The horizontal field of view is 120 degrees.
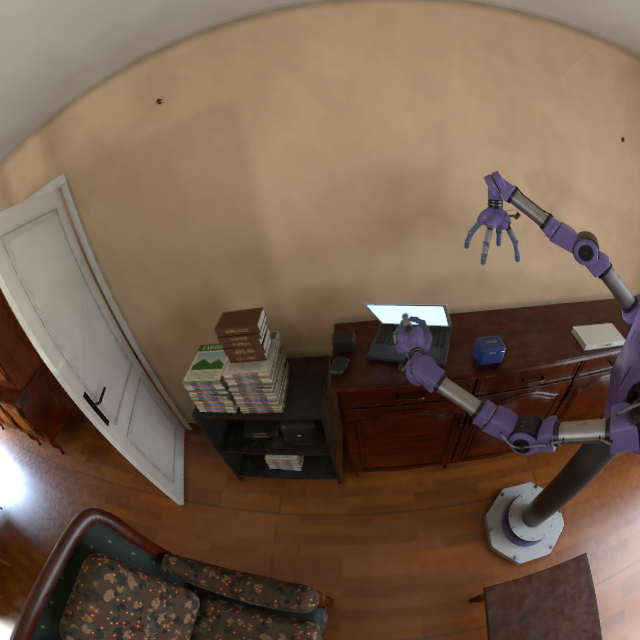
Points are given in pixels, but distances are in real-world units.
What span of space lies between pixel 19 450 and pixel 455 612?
434.8 centimetres

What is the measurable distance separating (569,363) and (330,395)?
1.227 m

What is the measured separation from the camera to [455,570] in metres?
1.147

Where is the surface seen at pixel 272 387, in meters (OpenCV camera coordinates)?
(-0.206, 0.293, 1.292)

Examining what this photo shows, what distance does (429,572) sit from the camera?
117.9 centimetres

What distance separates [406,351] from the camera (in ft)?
3.327

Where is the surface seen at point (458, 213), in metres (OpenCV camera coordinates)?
(0.601, -0.462, 1.175)

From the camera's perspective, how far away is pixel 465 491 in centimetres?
153.6

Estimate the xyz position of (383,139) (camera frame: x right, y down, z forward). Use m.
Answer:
(0.248, -0.706, 1.032)

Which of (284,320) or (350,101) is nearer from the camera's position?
(350,101)

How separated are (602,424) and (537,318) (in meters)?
0.934

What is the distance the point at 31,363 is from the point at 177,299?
1964mm

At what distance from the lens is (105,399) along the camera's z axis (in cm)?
129.5

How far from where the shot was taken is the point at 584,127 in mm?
821

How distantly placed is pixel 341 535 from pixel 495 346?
134.3 centimetres

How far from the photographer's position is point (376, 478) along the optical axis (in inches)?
68.94

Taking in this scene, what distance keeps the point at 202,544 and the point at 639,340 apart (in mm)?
2347

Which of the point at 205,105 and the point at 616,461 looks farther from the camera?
the point at 616,461

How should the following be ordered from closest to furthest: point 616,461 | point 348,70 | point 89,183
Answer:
point 348,70
point 89,183
point 616,461

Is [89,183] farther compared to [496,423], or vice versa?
[89,183]

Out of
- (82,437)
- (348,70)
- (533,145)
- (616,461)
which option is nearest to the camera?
(348,70)

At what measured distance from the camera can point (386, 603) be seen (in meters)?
1.079

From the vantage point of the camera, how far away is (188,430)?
2276 millimetres
